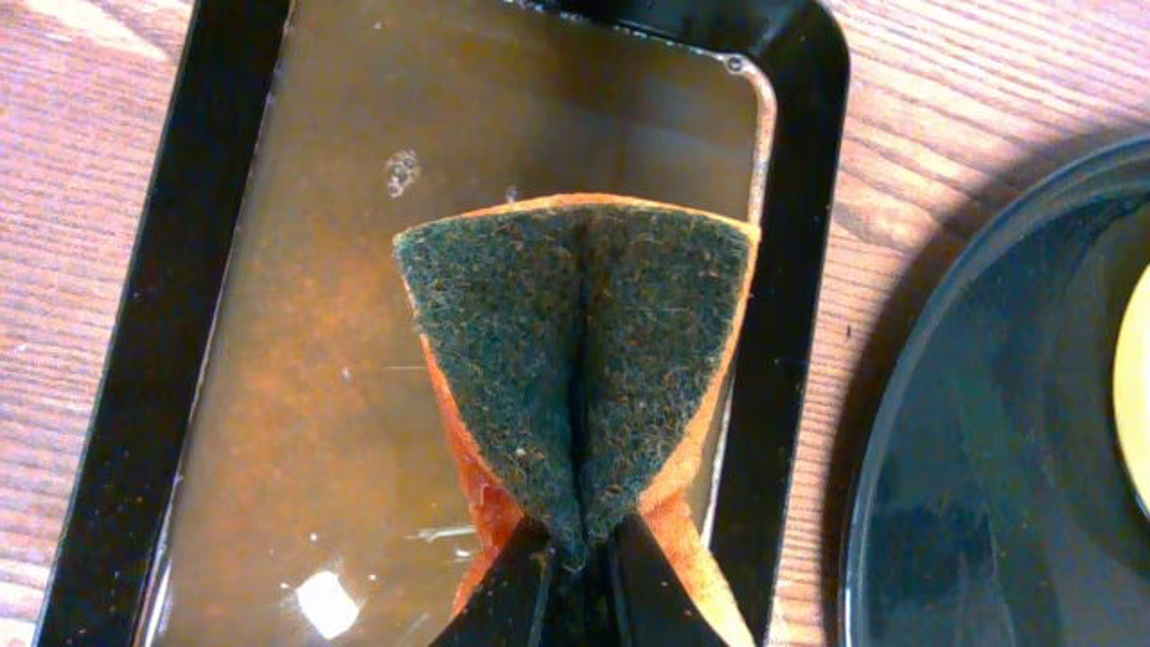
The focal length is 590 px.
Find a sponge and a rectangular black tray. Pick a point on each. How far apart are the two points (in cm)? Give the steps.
Sponge: pixel (577, 290), depth ≈ 9.1 cm
Rectangular black tray: pixel (784, 33), depth ≈ 19.1 cm
Difference across the image ≈ 11.3 cm
Depth difference = 19.1 − 9.1 = 10.0 cm
Distance = √(difference across the image² + depth difference²) = √(11.3² + 10.0²) = 15.1 cm
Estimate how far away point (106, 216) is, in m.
0.179
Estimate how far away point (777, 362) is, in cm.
18.6
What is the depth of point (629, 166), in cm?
20.6
